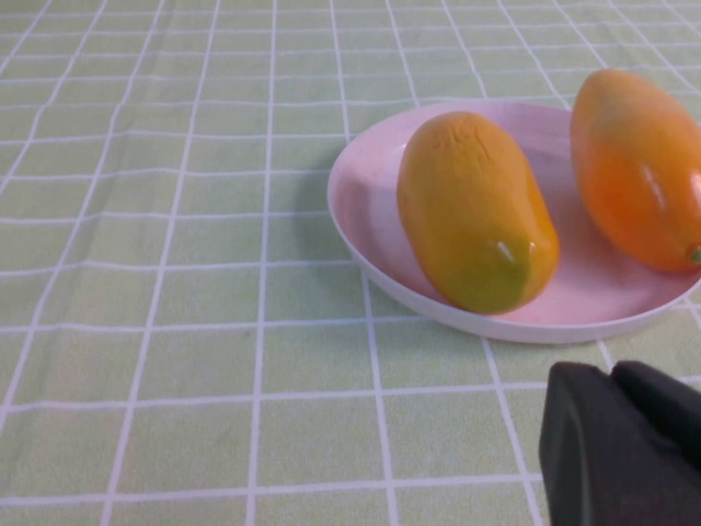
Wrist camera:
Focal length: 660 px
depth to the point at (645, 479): 7.5 cm.
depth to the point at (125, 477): 23.1 cm.
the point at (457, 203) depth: 25.9 cm.
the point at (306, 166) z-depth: 37.3 cm.
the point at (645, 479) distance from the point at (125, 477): 19.7 cm.
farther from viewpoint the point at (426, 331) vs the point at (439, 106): The point at (439, 106).
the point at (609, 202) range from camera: 29.1 cm.
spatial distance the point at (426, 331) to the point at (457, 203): 5.8 cm.
